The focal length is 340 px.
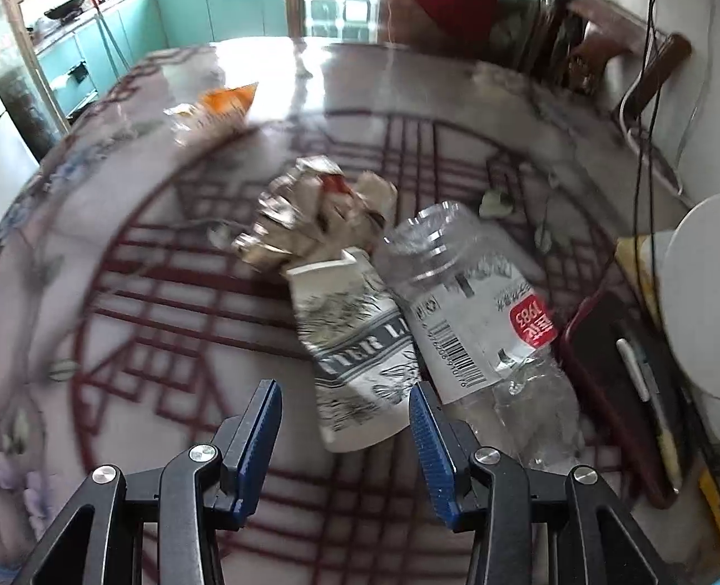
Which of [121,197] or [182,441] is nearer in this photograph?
[182,441]

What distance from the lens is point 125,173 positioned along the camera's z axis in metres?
0.257

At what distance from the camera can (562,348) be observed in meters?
0.190

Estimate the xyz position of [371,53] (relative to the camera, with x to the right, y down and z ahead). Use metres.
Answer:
(0.021, -0.327, 0.388)

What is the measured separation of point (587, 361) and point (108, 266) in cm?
34.3

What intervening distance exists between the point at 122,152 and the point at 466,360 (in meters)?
0.367

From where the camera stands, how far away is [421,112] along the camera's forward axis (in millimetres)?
314

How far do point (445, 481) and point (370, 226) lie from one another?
0.130 m

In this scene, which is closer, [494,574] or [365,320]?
[494,574]

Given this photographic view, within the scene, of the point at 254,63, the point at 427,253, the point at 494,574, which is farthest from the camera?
the point at 254,63

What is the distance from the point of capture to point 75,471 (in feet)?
0.445

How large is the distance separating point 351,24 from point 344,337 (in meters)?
1.043

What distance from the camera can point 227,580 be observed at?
122 millimetres

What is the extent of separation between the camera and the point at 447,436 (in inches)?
3.42

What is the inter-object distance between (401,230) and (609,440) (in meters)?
0.195

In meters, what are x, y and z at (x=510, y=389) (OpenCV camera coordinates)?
(0.067, 0.043, 0.138)

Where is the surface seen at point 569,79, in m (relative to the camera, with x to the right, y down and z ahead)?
(0.478, -0.480, 0.555)

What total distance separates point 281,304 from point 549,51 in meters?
0.896

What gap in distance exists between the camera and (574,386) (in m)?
0.187

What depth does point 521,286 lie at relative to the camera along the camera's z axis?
153mm

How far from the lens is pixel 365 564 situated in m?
0.134

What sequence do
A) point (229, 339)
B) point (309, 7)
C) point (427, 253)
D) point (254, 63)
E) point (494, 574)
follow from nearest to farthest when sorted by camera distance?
point (494, 574) < point (427, 253) < point (229, 339) < point (254, 63) < point (309, 7)

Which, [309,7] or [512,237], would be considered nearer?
[512,237]
